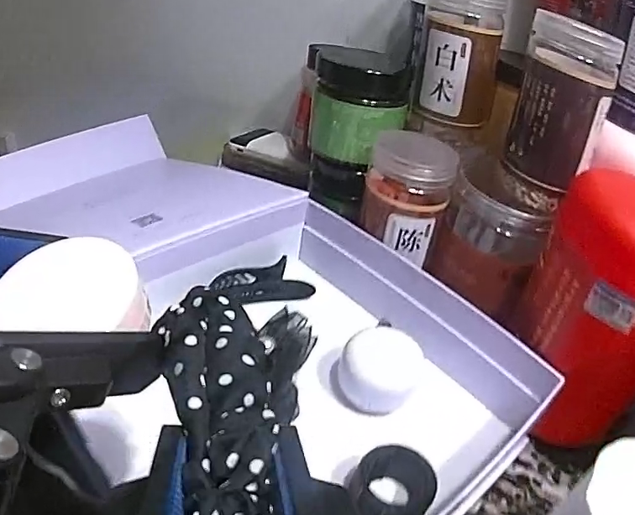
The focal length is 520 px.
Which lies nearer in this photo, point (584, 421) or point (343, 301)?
point (584, 421)

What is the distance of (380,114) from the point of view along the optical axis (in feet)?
1.173

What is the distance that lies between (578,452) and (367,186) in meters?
0.228

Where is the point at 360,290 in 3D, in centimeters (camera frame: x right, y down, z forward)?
(3.1, 2.3, 37.0)

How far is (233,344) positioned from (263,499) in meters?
0.041

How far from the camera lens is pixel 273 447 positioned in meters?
0.102

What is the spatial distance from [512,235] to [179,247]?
212 millimetres

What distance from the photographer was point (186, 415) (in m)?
0.105

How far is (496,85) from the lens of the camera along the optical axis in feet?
1.205

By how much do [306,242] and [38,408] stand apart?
0.314 metres

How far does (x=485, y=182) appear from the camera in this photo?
32.5cm

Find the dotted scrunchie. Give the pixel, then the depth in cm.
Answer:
(231, 464), 9.9 cm

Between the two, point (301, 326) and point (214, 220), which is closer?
point (301, 326)

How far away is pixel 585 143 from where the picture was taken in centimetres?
28.0

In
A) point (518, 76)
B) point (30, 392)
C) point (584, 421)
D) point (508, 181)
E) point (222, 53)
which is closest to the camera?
point (30, 392)

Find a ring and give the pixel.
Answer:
[395, 485]

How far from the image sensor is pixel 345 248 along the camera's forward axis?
0.370 m

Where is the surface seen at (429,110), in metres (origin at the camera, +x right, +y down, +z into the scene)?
(0.085, -0.108, 0.366)

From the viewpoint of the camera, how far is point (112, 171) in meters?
0.495
